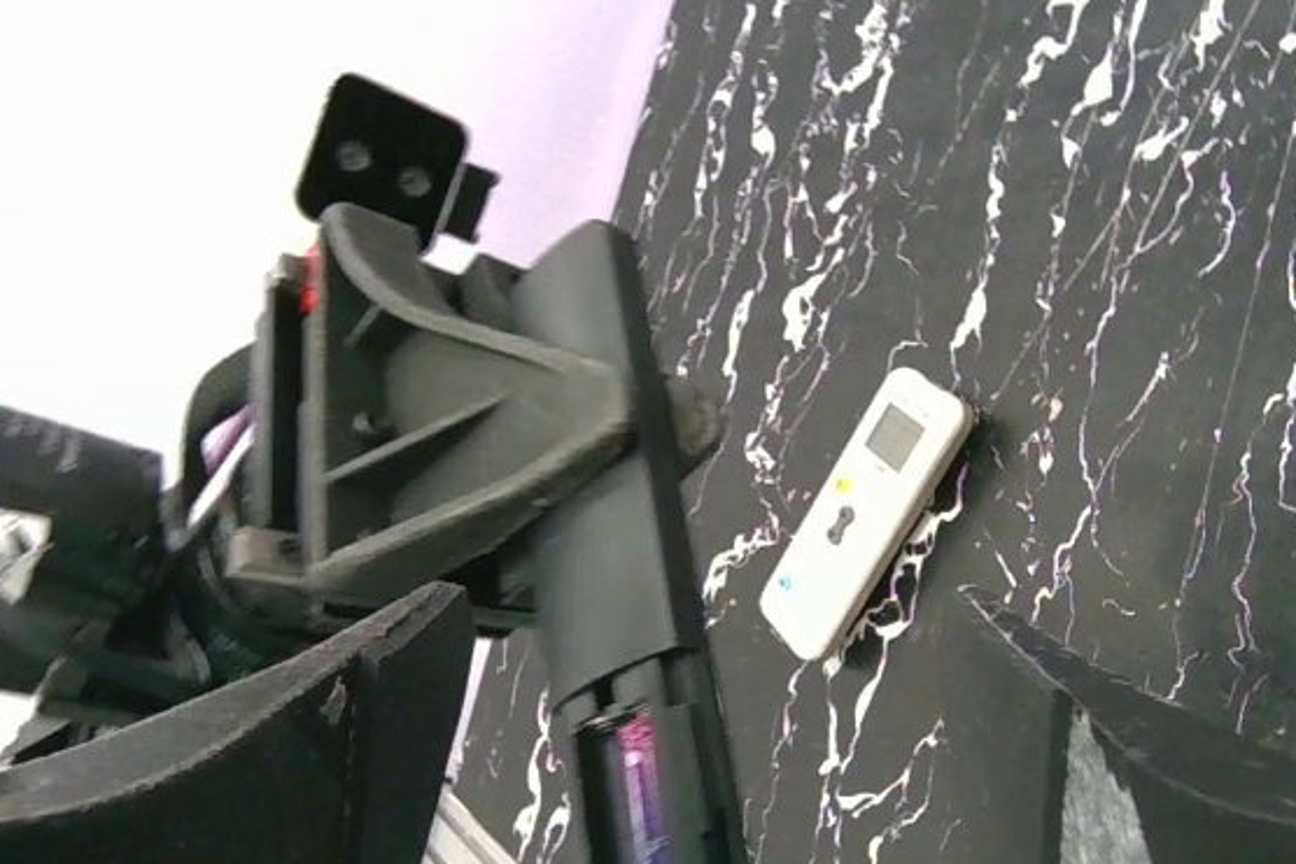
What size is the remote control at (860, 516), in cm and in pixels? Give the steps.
Real span ≈ 13.0 cm
Edge pixels: (785, 642), (938, 388)
Apparent span = √((938 - 785)² + (642 - 388)²) = 297 px
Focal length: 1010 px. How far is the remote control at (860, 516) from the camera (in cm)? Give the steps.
Depth = focal length · real span / apparent span = 1010 · 13.0 / 297 = 44.2 cm
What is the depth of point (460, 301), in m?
0.256
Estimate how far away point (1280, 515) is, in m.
0.320
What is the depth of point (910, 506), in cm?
42.2
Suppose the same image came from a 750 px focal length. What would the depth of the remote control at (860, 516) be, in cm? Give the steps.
Depth = focal length · real span / apparent span = 750 · 13.0 / 297 = 32.8 cm
